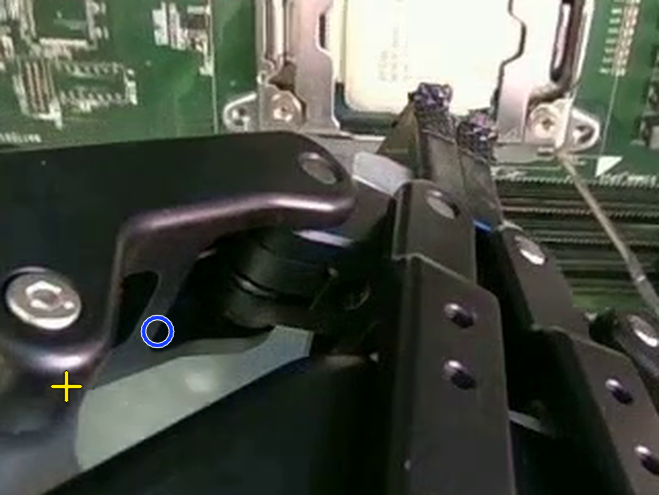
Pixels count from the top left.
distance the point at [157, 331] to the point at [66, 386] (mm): 31
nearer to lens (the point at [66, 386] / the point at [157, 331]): point at [66, 386]
